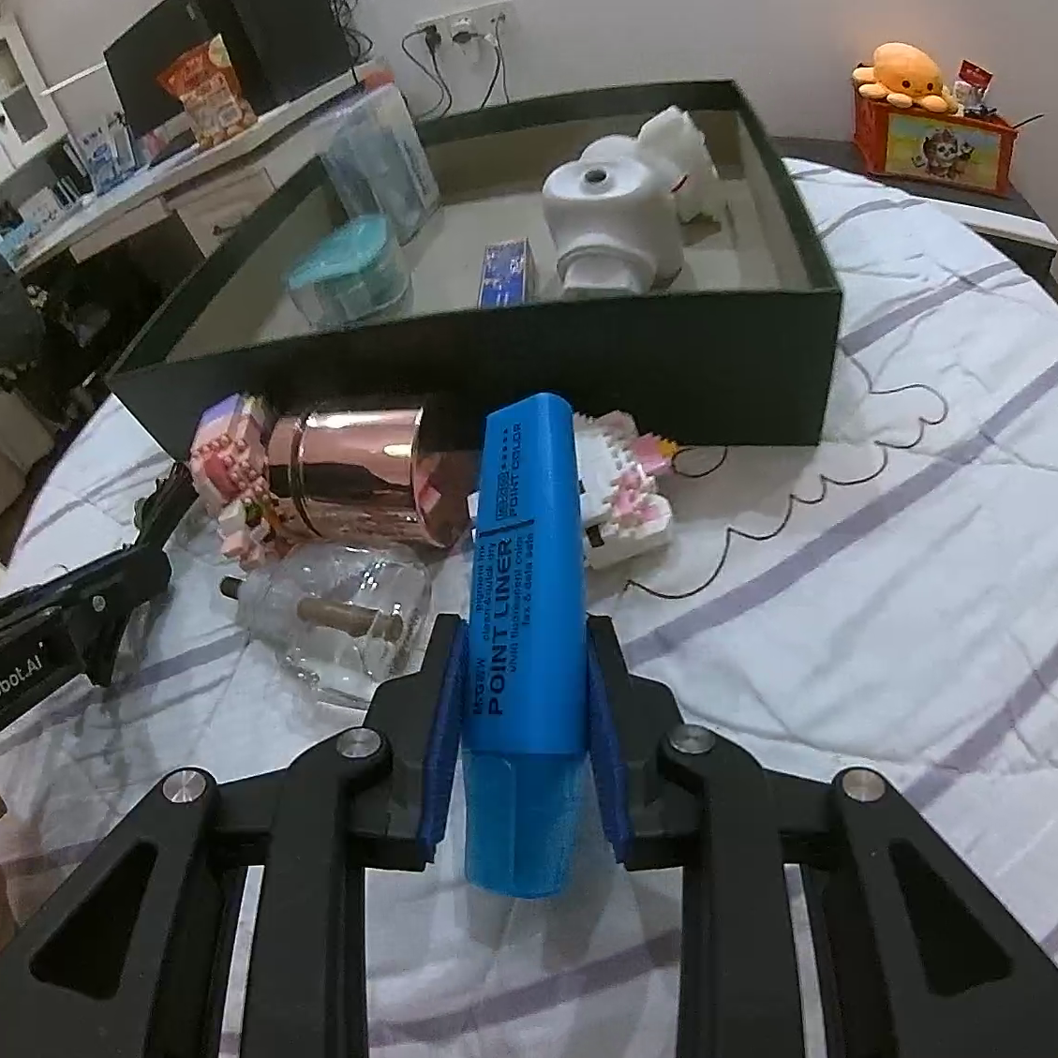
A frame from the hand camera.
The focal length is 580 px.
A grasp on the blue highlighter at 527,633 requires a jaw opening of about 22 mm.
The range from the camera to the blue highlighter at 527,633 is 100 mm.
